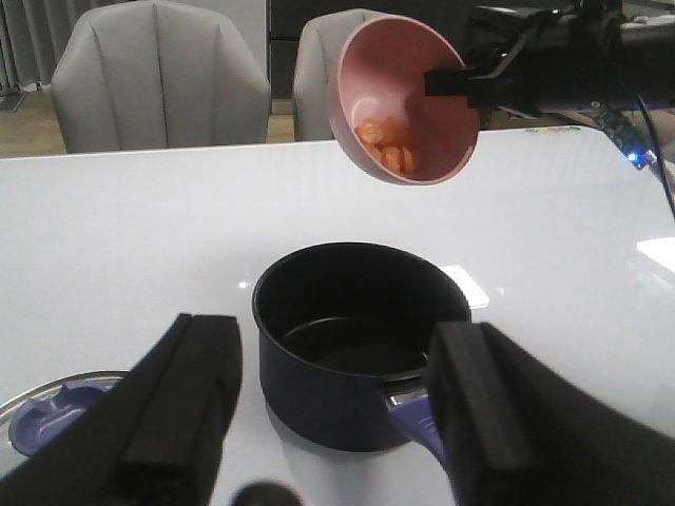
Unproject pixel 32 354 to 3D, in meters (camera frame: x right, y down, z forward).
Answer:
(-0.265, 0.108, 0.451)

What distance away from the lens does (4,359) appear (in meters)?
0.44

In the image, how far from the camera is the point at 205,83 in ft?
4.12

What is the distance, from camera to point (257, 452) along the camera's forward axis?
381 mm

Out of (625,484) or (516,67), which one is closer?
(625,484)

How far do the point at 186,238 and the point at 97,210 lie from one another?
0.14 meters

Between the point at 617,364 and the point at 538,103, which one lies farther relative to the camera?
the point at 617,364

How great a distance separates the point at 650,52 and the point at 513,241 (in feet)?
1.23

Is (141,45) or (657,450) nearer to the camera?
(657,450)

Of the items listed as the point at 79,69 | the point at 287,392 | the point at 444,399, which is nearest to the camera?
the point at 444,399

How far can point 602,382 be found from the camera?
46.1cm

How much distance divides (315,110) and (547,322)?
2.894ft

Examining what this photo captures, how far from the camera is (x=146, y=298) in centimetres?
52.6

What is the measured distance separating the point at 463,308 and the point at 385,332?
111 millimetres

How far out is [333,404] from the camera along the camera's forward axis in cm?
35.8

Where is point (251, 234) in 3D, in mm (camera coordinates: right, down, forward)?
(-109, 6, 647)

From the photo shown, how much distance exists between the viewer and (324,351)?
1.549ft

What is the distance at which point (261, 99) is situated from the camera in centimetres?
122.9

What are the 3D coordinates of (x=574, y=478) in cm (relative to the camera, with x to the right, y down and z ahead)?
(3.3, 3.5, 7.3)

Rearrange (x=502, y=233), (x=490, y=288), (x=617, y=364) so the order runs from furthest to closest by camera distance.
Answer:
(x=502, y=233) → (x=490, y=288) → (x=617, y=364)

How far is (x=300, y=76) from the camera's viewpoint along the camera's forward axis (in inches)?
48.89

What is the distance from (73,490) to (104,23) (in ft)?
4.27

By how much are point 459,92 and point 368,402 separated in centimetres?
24.3
